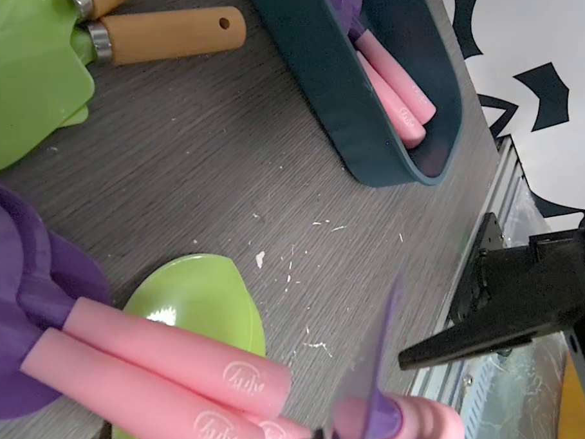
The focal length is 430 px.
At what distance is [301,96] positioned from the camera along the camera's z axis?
34.5 centimetres

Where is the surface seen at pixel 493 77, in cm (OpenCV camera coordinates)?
(33.7, -22.0, 69.8)

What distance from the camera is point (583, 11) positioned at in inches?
23.21

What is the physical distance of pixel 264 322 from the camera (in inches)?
11.02

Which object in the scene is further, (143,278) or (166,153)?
(166,153)

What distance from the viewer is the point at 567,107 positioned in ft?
2.165

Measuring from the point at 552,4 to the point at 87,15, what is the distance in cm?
65.2

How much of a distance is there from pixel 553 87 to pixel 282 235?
58.5 centimetres

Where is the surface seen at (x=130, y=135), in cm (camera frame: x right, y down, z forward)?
(-8.5, -4.2, 23.6)

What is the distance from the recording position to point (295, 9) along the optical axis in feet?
0.973

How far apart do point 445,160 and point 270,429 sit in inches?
10.48

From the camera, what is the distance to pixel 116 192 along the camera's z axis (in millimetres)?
225

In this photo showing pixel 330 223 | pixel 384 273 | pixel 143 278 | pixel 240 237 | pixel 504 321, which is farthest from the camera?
pixel 384 273

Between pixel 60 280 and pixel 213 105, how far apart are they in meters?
0.138

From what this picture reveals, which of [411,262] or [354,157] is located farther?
[411,262]

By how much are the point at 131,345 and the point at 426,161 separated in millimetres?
299

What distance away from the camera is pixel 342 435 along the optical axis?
8.6cm

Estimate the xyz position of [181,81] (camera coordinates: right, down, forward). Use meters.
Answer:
(-0.066, -0.078, 0.265)

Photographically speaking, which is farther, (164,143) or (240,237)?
(240,237)

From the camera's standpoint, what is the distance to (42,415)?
0.615ft

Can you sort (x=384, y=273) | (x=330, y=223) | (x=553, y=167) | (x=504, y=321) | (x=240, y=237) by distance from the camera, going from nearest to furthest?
1. (x=504, y=321)
2. (x=240, y=237)
3. (x=330, y=223)
4. (x=384, y=273)
5. (x=553, y=167)

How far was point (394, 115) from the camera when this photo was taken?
38.9 cm

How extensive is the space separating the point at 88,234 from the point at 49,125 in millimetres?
49
